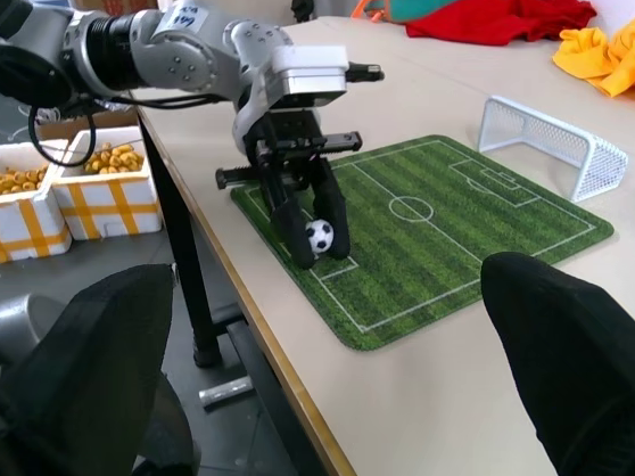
The actual distance between point (475, 420) and point (554, 433) is close to 5.6 in.
Of the two, point (554, 433) and point (407, 428), the farther is point (407, 428).
In the real scene, point (140, 322) and point (514, 257) are separated by 2.9 in, point to point.
Seen from the camera, point (306, 0) lies at a depth of 48.5 in.
When point (374, 188) and point (514, 257) are compared by camera distance, the farther is point (374, 188).
Of point (140, 322) and point (475, 420), nearest the camera position is point (140, 322).
The Euclidean distance from point (374, 188) to point (306, 0) measures 41.7 in.
